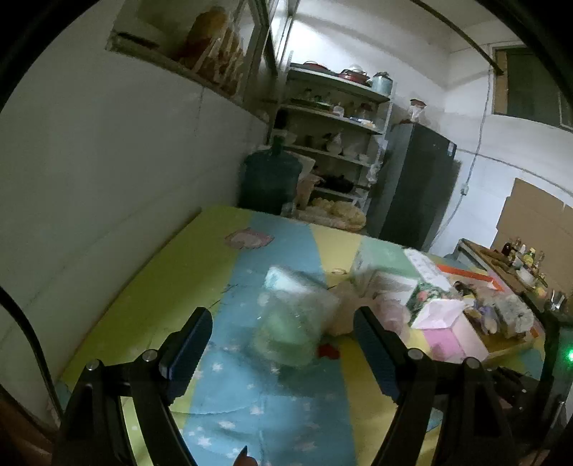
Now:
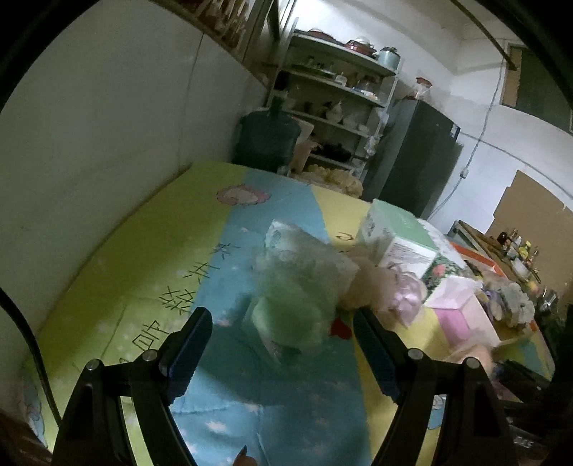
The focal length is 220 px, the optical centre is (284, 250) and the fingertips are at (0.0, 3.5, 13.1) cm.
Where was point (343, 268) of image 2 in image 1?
[326, 303]
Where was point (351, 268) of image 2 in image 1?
[333, 303]
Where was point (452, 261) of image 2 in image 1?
[435, 286]
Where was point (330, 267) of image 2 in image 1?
[315, 302]
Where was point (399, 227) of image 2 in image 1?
[382, 261]
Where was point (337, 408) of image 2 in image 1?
[327, 415]
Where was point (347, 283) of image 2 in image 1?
[331, 315]
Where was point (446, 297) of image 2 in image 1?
[432, 319]
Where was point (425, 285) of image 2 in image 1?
[410, 310]
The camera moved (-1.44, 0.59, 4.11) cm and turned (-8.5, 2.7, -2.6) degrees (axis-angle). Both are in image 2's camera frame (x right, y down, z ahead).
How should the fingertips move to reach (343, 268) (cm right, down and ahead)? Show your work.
Same point in image 1: (326, 303)
Lens distortion: small
Corrected for the turn = (326, 303) rotated by (8.5, -2.7, 2.6) degrees = (313, 271)
Disparity in x = 313 − 343 = -30 px
Pixels from centre = 313 − 284 = 29 px
Depth = (focal length × move right − pixels from centre × move ahead) / disparity = (220 × (-1.44) − 29 × 4.11) / (-30) = (-316.8 − 119.19) / (-30) = -435.99 / (-30) = 14.5 cm
Right of the camera = (x − centre x) × depth / focal length = (343 − 284) × 14.5 / 220 = 3.9 cm
Down from the camera = (y − centre y) × depth / focal length = (268 − 250) × 14.5 / 220 = 1.2 cm
From the fingertips = (right, down, depth) − fingertips = (3.9, 1.2, 14.5) − (0.0, 3.5, 13.1) = (3.9, -2.3, 1.4) cm
Is that point where the fingertips would close? no
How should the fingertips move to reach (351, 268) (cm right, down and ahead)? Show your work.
Same point in image 1: (333, 303)
Lens distortion: small
Corrected for the turn = (333, 303) rotated by (8.5, -2.7, 2.6) degrees = (320, 271)
Disparity in x = 320 − 351 = -31 px
Pixels from centre = 320 − 284 = 36 px
Depth = (focal length × move right − pixels from centre × move ahead) / disparity = (220 × (-1.44) − 36 × 4.11) / (-31) = (-316.8 − 147.96) / (-31) = -464.76 / (-31) = 15.0 cm
Right of the camera ≈ 4.7 cm
Down from the camera ≈ 1.3 cm
From the fingertips = (right, down, depth) − fingertips = (4.7, 1.3, 15.0) − (0.0, 3.5, 13.1) = (4.7, -2.2, 1.9) cm
Is that point where the fingertips would close? no
